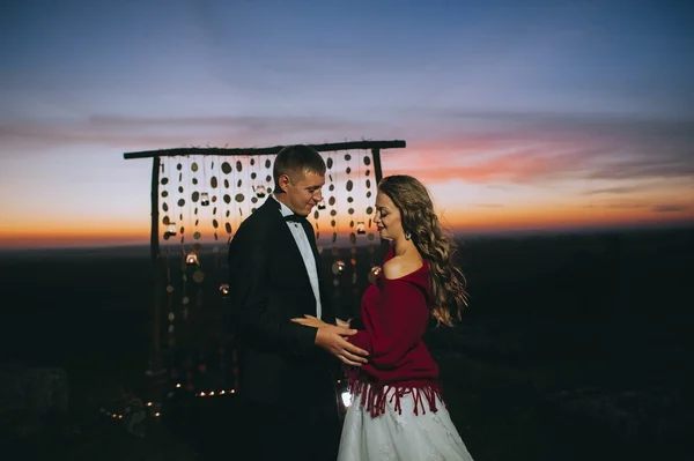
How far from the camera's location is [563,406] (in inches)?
337

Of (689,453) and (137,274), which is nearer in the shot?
(689,453)

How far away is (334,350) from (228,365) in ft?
32.3

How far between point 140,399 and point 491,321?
17.7 meters

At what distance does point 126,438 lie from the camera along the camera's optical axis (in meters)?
6.44

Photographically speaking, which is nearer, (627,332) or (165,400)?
(165,400)

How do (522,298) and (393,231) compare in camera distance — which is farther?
(522,298)

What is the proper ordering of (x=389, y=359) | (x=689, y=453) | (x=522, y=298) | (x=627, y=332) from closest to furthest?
(x=389, y=359)
(x=689, y=453)
(x=627, y=332)
(x=522, y=298)

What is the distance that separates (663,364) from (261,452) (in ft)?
46.0

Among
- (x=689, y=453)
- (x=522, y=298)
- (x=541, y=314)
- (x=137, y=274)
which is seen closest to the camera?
(x=689, y=453)

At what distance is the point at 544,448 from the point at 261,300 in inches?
209

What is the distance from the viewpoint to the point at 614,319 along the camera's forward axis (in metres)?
21.6

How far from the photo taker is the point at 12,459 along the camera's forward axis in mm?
5980

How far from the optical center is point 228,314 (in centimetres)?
297

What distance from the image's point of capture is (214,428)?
21.7 ft

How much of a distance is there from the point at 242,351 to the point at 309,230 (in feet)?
2.86

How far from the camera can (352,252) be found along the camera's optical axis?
257 inches

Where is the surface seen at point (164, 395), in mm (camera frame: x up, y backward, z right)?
(-2307, -6828, -2541)

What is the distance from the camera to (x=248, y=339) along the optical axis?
281 cm

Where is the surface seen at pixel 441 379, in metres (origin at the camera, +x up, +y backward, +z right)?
(-3.26, -10.71, 2.06)

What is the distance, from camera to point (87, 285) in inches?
2483

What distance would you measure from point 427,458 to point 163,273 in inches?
203

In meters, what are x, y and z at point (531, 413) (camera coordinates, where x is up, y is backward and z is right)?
(-3.02, -8.08, 3.04)
